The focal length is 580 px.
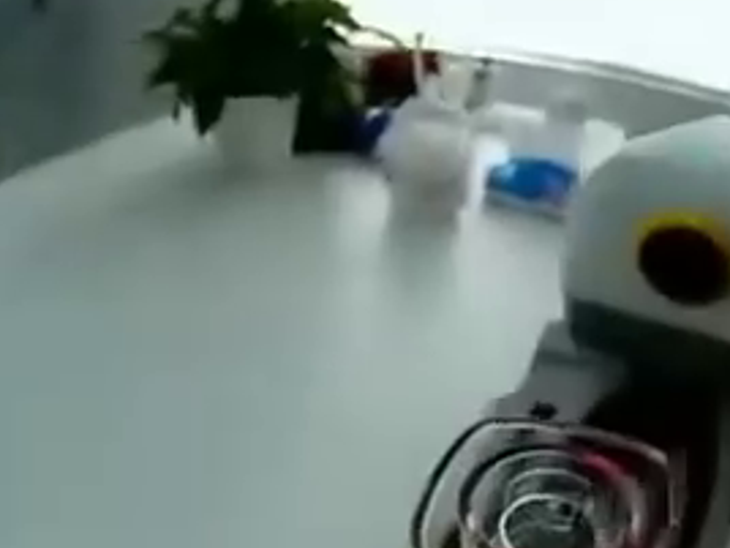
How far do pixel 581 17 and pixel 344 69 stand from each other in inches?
56.15

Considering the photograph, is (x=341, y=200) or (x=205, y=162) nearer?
(x=341, y=200)

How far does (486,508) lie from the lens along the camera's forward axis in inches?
3.76

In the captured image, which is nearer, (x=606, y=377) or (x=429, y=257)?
(x=606, y=377)

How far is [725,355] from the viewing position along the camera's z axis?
0.130m

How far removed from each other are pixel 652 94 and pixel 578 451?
6.835 ft

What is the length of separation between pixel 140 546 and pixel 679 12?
86.88 inches

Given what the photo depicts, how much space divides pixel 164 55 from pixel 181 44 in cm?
3.5

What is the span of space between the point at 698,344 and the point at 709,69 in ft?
7.009

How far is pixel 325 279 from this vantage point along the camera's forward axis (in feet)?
1.924

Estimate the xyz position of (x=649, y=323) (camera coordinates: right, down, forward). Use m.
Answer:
(0.076, 0.012, 0.142)

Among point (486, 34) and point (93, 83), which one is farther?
point (93, 83)

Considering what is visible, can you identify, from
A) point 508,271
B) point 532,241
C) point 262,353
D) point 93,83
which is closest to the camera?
point 262,353

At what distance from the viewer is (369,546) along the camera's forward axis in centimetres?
29.3

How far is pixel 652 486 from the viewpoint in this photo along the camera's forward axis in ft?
0.299

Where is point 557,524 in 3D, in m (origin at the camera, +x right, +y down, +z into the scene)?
(0.033, 0.044, 0.090)

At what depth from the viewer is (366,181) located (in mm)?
895

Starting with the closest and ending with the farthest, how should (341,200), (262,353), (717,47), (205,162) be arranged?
(262,353) → (341,200) → (205,162) → (717,47)

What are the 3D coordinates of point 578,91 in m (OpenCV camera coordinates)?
(0.731, -0.683, 1.916)

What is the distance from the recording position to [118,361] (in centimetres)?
45.9

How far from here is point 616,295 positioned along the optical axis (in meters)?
0.143

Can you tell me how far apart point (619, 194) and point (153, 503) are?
0.316 meters

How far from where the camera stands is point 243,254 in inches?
25.32
